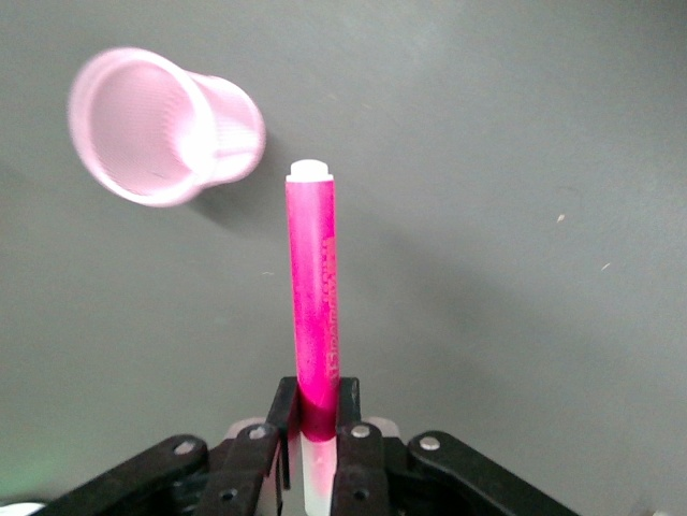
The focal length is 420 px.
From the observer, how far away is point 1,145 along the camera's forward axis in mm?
370

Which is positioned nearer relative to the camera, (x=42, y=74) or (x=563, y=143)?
(x=563, y=143)

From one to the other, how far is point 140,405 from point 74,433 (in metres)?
0.100

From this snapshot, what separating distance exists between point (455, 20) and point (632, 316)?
262 millimetres

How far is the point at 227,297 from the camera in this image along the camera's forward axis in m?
0.379

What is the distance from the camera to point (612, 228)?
1.019 ft

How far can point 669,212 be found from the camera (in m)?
0.301

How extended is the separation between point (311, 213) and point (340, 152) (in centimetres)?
21.1

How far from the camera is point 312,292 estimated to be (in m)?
0.133

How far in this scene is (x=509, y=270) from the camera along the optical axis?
1.089 ft

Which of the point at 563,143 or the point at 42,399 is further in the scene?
the point at 42,399

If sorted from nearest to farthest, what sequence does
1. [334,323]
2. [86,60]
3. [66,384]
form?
[334,323] < [86,60] < [66,384]

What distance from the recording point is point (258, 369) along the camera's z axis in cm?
39.6

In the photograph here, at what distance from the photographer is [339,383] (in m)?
0.152

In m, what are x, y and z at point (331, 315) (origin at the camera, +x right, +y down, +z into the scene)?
(-0.005, 0.017, 0.137)

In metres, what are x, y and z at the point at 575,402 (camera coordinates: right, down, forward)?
(0.197, 0.120, 0.355)

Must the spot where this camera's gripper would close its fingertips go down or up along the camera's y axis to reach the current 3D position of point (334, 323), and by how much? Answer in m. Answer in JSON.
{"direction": "up", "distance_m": 0.042}

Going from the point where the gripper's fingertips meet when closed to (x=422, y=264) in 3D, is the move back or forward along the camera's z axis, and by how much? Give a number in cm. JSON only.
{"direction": "forward", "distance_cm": 17.7}

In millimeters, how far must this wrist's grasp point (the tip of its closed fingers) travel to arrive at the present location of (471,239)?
214

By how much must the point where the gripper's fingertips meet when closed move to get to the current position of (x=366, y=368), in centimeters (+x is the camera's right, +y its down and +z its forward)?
(2.8, 3.3, 21.3)

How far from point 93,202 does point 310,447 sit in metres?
0.335

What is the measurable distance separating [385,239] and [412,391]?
14.4cm

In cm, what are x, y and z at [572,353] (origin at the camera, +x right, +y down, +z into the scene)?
(18.8, 7.5, 34.3)

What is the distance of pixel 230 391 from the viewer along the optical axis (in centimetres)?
40.9

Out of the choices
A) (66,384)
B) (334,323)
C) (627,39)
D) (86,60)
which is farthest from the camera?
(66,384)

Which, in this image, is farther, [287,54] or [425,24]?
[287,54]

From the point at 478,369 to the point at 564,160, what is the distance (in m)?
0.183
